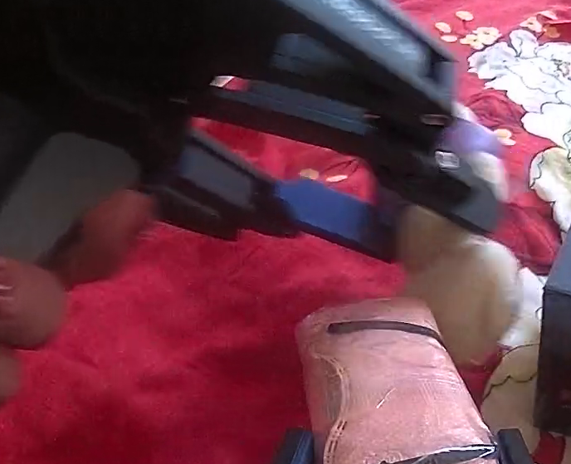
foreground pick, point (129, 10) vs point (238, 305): point (129, 10)
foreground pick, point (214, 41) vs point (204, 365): point (214, 41)
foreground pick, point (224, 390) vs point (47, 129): point (47, 129)
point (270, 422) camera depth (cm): 19
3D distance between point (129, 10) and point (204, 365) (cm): 17
